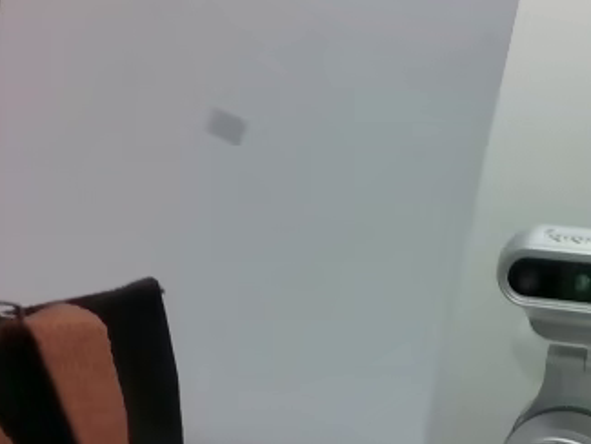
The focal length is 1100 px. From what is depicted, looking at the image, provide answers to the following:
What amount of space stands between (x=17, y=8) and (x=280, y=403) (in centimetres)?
37.4

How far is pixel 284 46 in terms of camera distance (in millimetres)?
878

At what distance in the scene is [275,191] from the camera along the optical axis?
89.1cm

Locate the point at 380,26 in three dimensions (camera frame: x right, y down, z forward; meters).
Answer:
(0.067, -0.152, 0.875)

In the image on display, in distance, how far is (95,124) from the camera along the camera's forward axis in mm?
887

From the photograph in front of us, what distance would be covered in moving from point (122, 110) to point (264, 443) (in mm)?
293

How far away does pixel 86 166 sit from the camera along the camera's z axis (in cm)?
89.0

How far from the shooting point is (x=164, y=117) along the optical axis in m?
0.886

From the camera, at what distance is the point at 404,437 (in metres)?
0.906

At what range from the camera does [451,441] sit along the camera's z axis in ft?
6.753

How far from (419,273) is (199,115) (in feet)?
0.709

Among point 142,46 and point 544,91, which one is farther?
point 544,91

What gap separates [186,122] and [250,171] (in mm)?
63

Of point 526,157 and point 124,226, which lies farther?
point 526,157

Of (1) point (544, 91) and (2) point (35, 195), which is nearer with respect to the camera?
(2) point (35, 195)

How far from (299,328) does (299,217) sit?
0.091 m

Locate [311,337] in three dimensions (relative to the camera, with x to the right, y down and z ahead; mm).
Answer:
(13, 95, 902)

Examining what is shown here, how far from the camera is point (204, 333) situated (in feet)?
2.961

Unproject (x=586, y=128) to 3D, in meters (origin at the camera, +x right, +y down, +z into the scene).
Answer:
(0.516, -0.166, 1.966)

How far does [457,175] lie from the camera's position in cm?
88.3

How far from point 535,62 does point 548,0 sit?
0.107 m
